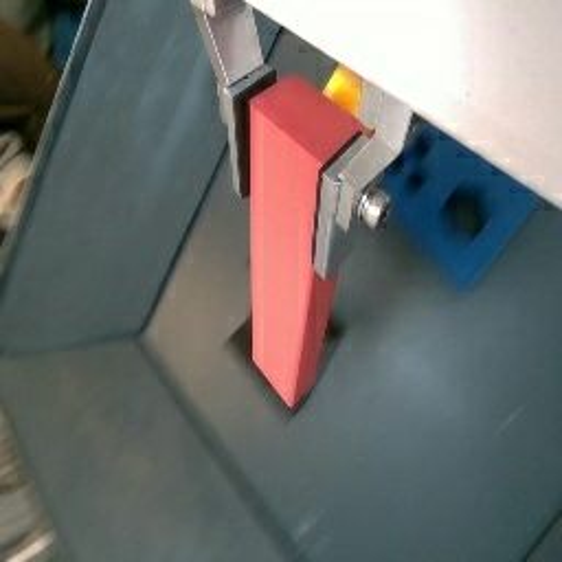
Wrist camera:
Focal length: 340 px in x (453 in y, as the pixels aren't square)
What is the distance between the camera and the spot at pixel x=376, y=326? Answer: 17 inches
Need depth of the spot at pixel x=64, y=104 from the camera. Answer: 18 inches
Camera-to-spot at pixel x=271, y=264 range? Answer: 7 inches
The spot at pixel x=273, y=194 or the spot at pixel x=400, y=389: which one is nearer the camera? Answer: the spot at pixel x=273, y=194
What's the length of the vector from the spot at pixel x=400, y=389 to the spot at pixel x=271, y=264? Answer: 12 inches
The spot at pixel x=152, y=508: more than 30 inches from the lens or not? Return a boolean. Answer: false
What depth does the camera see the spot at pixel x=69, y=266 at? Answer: 21 inches
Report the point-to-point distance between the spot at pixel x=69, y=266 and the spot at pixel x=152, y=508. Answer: 12 inches
